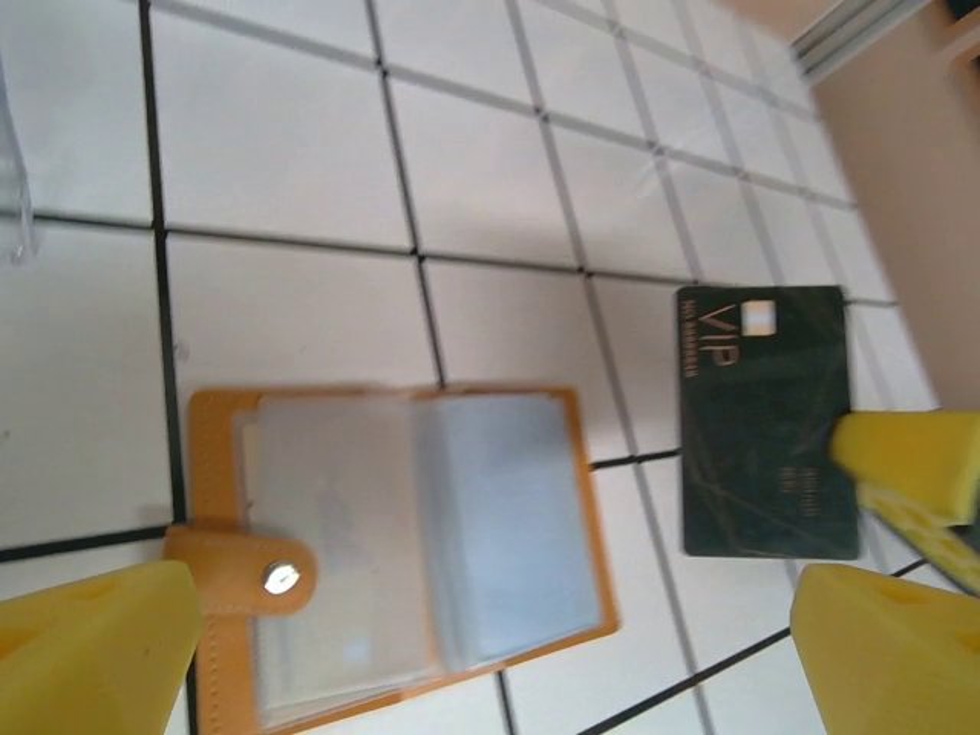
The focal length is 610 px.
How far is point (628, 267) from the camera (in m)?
0.34
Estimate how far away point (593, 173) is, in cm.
35.2
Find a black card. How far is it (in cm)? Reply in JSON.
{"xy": [763, 351], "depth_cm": 19.2}
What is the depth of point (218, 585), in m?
0.16
